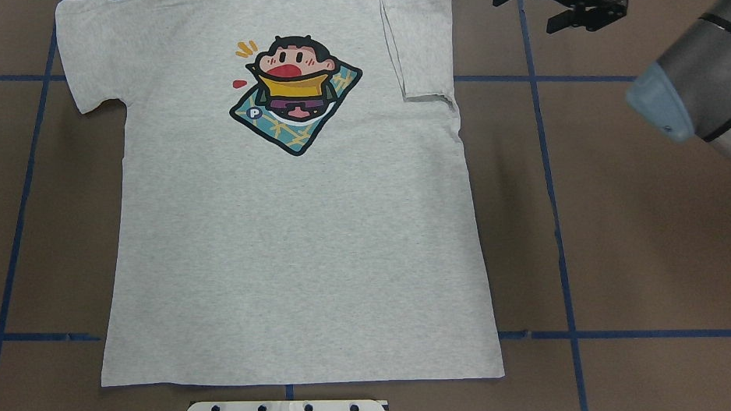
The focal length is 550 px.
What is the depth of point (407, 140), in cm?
85.9
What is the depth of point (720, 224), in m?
0.822
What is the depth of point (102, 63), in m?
0.897
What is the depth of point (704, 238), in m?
0.816
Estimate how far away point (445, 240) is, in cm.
80.5
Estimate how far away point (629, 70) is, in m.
0.910
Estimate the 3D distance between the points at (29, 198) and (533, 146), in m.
0.780
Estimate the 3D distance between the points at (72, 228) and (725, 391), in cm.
94.2
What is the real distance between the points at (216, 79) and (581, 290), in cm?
64.1
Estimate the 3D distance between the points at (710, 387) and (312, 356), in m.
0.543
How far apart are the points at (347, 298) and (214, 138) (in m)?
0.315
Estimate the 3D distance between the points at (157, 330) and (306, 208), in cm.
26.9
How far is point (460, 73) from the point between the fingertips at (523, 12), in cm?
18.2
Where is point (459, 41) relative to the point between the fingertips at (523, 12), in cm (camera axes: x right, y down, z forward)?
-3.2, 0.3, 19.2
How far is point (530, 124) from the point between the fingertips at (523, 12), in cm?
20.9
